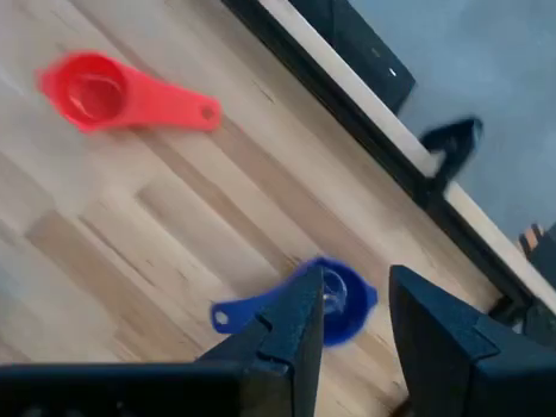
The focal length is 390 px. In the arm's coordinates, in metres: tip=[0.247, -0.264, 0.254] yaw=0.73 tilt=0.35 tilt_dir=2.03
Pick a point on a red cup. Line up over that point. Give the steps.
Red cup: at (104, 94)
Going straight down, the gripper lands at: (308, 227)
Error right in the image: about -0.178 m
Error up in the image: about 0.115 m
Image right, in the arm's axes = (cos(yaw), sin(yaw)) = (cos(0.73), sin(0.73)) = (0.745, 0.667)
Image up, in the arm's axes = (-sin(yaw), cos(yaw)) = (-0.667, 0.745)
Move = error right * image right + error up * image up = -0.178 * (0.745, 0.667) + 0.115 * (-0.667, 0.745) = (-0.209, -0.033) m
New position = tip + move = (0.247, -0.264) + (-0.209, -0.033) = (0.038, -0.297) m
Length of the move = sqrt((-0.209)^2 + (-0.033)^2) = 0.212 m
Lined up to begin with (within 0.02 m)? 0.212 >= 0.02, so no
